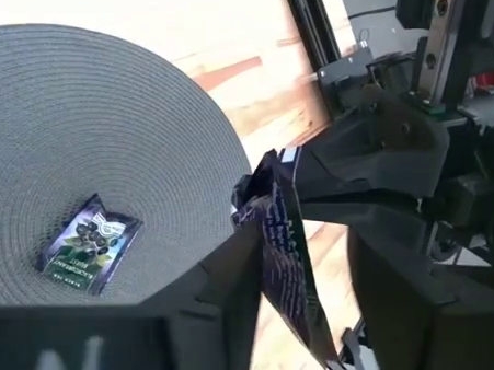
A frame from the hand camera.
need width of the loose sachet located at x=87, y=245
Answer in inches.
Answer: 2.2 inches
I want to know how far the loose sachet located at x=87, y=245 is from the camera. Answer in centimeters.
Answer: 30.3 centimeters
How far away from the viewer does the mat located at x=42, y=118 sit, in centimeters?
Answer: 30.0 centimeters
